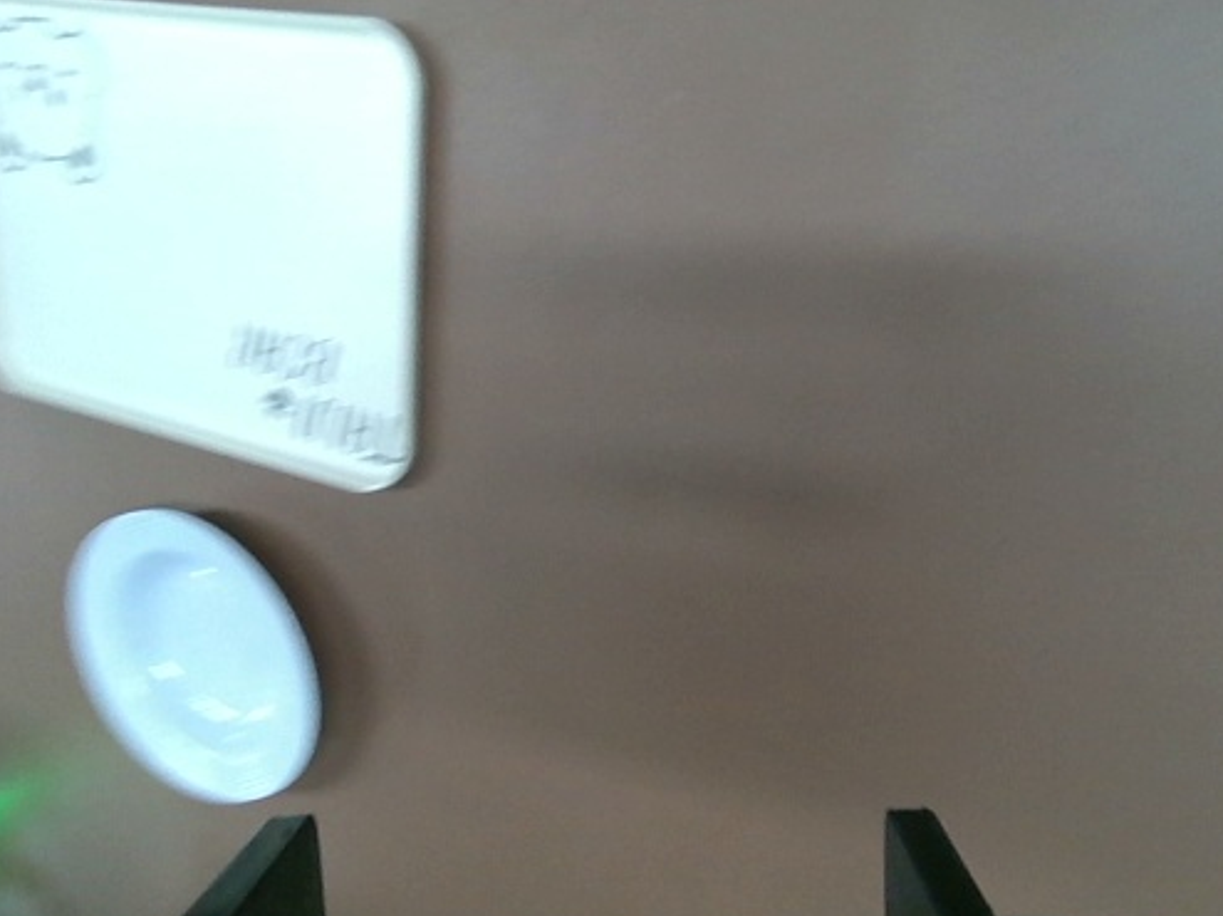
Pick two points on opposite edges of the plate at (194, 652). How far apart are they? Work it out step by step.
Real span: about 22.1 cm
Opposite edges: (108, 520), (277, 791)
Span in pixels = sqrt((277 - 108)^2 + (791 - 520)^2) = 319 px
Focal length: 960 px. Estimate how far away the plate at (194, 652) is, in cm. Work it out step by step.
Depth = focal length * real span / span in pixels = 960 * 22.1 / 319 = 66.5 cm
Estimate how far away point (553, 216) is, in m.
0.500
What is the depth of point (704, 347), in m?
0.485
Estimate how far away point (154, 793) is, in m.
0.782
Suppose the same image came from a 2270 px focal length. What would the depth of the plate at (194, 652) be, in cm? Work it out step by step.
Depth = focal length * real span / span in pixels = 2270 * 22.1 / 319 = 157.3 cm
